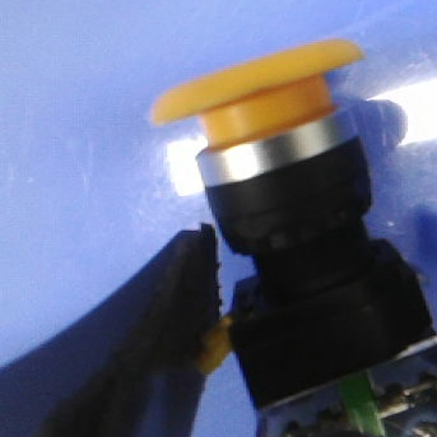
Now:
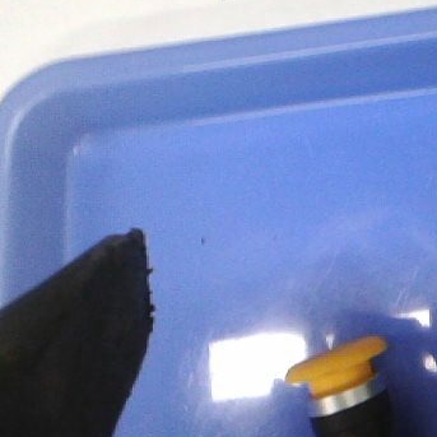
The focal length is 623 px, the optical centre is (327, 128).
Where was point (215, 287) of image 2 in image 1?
[35, 19]
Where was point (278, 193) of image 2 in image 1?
out of view
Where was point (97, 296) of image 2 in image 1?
on the gripper
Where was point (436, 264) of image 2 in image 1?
out of view
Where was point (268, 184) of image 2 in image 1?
out of view
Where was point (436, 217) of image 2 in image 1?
out of view
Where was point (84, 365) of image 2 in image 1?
on the gripper
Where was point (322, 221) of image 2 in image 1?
out of view
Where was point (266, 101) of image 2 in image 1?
out of view
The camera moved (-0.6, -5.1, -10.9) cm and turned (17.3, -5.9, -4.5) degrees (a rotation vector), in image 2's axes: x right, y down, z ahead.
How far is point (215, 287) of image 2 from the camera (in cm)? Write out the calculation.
Same point in image 1: (35, 19)
Lens distortion: small
With the camera's turn undone = (35, 19) rotated by (-17.3, 5.9, 4.5) degrees = (115, 190)
Parallax in x = 115 - 215 = -100 px
Pixels from centre = 115 - 327 = -212 px
Depth = (focal length * move right - pixels from centre * move ahead) / parallax = (623 * (-0.6) - (-212) * (-10.9)) / (-100) = (-373.8 - 2310.8) / (-100) = -2684.6 / (-100) = 26.8 cm
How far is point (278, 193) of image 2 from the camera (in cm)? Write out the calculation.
Same point in image 1: out of view, so can't triangulate
Estimated depth ≈ 27.3 cm
